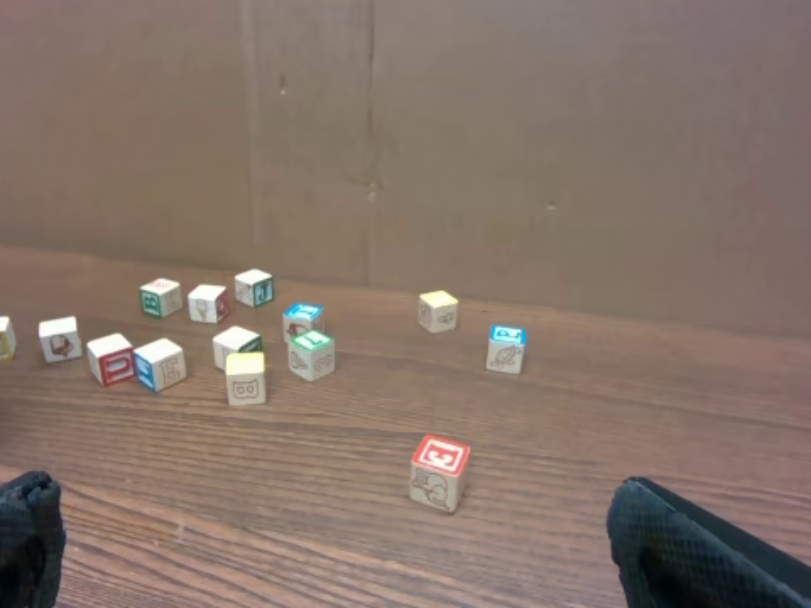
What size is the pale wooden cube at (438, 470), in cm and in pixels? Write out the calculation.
True span: about 4.1 cm
Edge pixels: (427, 503), (449, 439)
Span in pixels = sqrt((449 - 427)^2 + (503 - 439)^2) = 68 px
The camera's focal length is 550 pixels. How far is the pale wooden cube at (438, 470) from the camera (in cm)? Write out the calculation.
Distance from the camera = focal length * true span / span in pixels = 550 * 4.1 / 68 = 33.2 cm
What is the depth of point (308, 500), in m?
0.34
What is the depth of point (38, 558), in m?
0.09
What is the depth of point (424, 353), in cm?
51.2
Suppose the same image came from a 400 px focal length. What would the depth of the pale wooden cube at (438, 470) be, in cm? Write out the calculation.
Distance from the camera = focal length * true span / span in pixels = 400 * 4.1 / 68 = 24.1 cm
